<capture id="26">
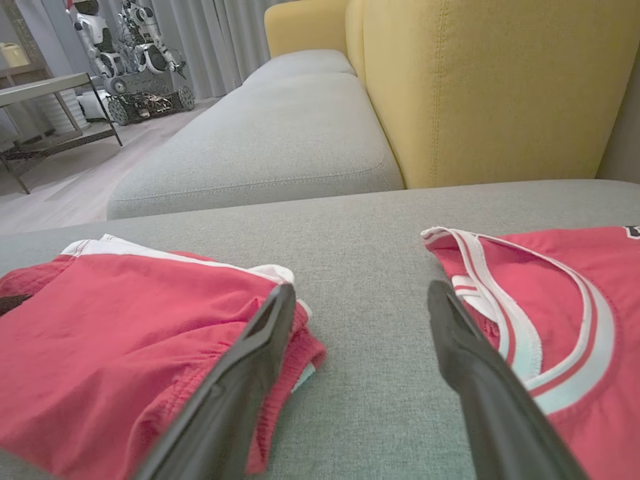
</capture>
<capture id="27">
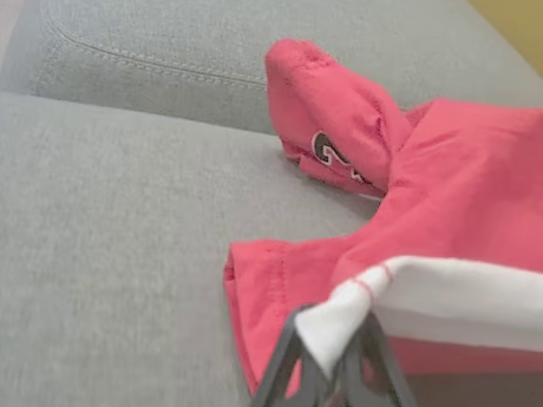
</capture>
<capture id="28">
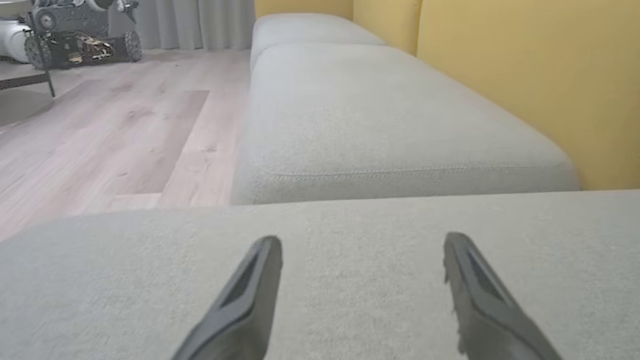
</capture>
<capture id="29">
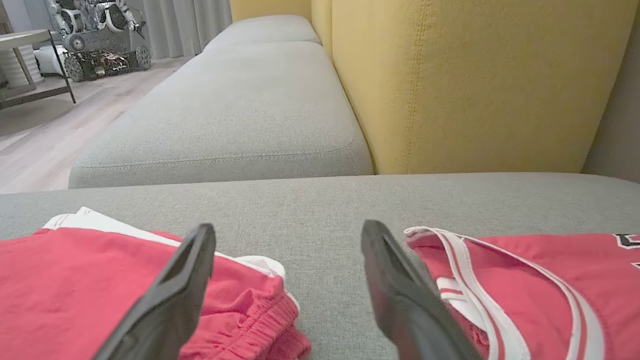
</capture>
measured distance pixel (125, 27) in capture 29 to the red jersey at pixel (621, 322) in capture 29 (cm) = 365.0
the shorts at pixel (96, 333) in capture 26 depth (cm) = 21.7
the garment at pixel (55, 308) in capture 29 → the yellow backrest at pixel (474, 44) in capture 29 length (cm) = 53.1
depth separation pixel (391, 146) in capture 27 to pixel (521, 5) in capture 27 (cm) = 53.5
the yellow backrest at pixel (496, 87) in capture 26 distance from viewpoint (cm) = 43.7
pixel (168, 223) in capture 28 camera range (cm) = 41.4
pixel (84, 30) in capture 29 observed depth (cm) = 304.6
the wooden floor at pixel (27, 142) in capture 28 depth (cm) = 164.0
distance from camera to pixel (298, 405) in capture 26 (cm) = 17.8
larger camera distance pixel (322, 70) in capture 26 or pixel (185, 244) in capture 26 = pixel (322, 70) in capture 26
